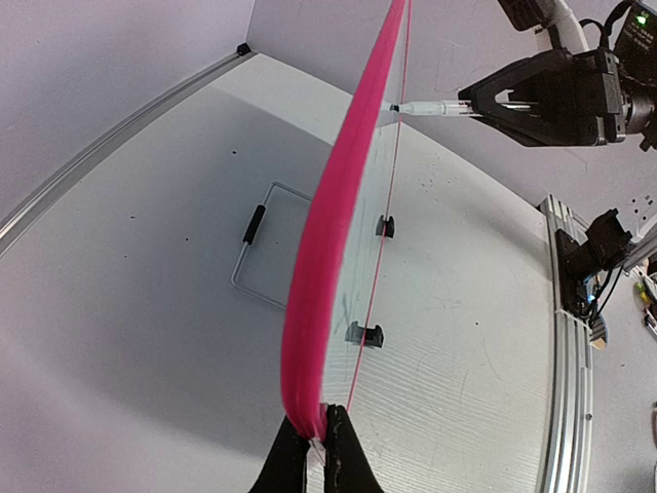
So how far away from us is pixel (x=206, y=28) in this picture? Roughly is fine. I'd estimate 21 in.
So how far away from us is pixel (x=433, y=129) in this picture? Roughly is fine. I'd estimate 26 in.
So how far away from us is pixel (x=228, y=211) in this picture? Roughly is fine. I'd estimate 16 in.
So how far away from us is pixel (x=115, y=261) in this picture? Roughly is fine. I'd estimate 13 in.
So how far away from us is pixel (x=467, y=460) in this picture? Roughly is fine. I'd estimate 12 in.
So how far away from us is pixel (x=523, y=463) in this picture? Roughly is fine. I'd estimate 13 in.
